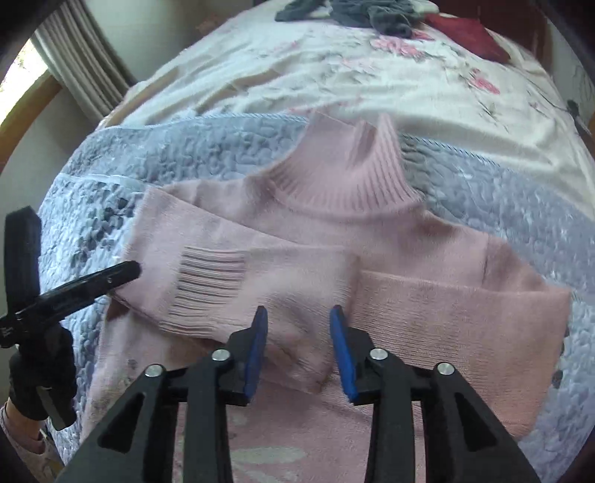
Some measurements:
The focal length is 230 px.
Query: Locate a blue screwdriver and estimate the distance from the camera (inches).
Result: This photo doesn't show any blue screwdriver.
Query: In three-dimensional space, how far apart are point column 241, row 72 and the small pink knit turtleneck sweater @ column 334, row 237 (inches)?
Result: about 17.5 in
Query: How far away does the floral sheet @ column 372, row 81 sit from the point where this was shot (inches)?
Result: about 12.8 in
